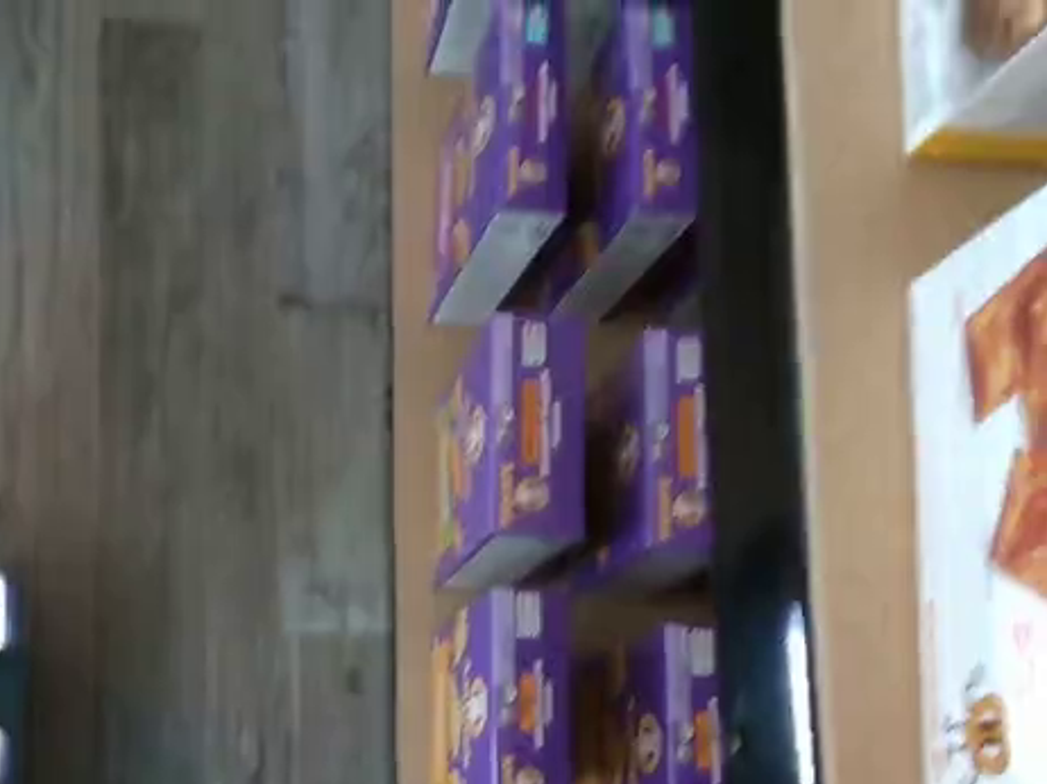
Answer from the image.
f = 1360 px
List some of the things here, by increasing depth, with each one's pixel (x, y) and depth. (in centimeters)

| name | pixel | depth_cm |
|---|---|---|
| purple snack box | [511, 436] | 81.9 |
| purple snack box | [649, 526] | 82.9 |
| purple snack box | [506, 148] | 84.8 |
| purple snack box | [640, 146] | 84.9 |

